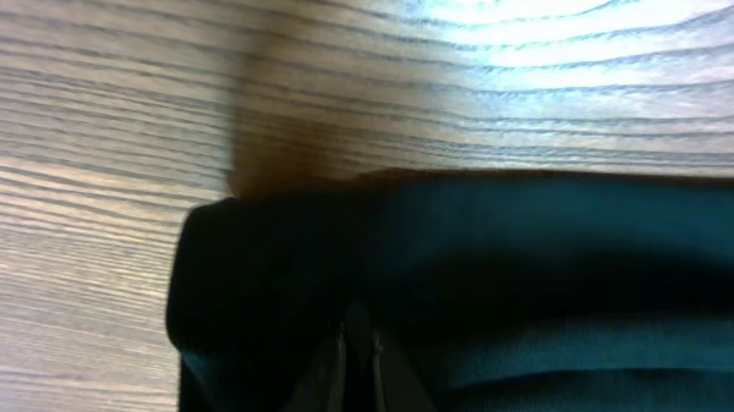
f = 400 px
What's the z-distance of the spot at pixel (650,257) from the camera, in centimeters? 16.7 centimeters.
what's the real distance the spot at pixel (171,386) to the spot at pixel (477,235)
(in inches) 8.7 inches.
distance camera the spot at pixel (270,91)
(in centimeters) 14.5 centimeters.
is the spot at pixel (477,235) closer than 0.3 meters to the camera Yes.
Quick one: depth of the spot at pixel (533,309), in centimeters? 17.8 centimeters.
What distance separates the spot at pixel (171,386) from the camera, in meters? 0.255 meters.
